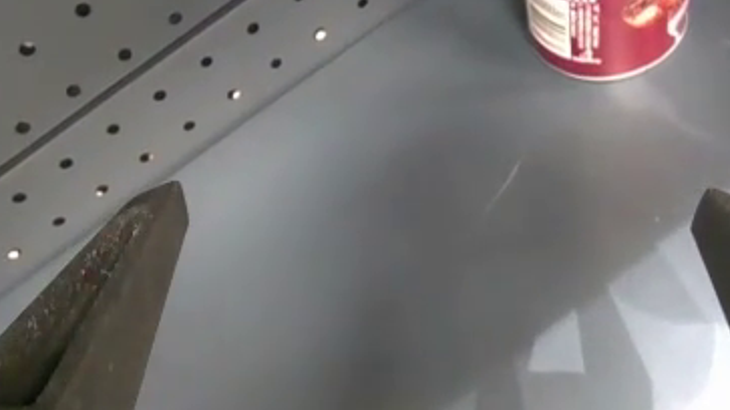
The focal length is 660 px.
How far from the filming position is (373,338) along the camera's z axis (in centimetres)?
25.1

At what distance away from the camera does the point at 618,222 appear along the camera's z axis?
0.809 feet

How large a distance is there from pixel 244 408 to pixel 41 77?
0.146m

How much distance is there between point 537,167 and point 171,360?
168 millimetres

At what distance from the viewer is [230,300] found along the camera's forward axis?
0.908ft

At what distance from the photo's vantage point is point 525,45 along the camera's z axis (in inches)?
11.69

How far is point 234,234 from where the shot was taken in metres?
0.292

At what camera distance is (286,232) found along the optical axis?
0.285 meters

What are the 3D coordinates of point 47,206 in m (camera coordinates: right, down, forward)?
(-0.138, 0.001, 0.296)

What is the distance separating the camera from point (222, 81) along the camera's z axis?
11.81 inches

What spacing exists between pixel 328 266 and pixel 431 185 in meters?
0.054

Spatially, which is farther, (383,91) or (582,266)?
(383,91)

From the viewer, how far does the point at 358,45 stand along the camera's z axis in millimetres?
323

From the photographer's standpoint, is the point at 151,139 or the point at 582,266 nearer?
the point at 582,266

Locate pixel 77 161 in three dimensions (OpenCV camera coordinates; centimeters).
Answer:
(-12.2, -1.8, 29.0)

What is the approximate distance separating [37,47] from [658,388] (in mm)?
248

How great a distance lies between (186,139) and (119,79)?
4.5 cm

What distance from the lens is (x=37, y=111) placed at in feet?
0.868

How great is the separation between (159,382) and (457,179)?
0.147 m

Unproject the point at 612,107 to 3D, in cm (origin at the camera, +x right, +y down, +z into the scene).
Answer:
(10.2, -3.9, 27.0)
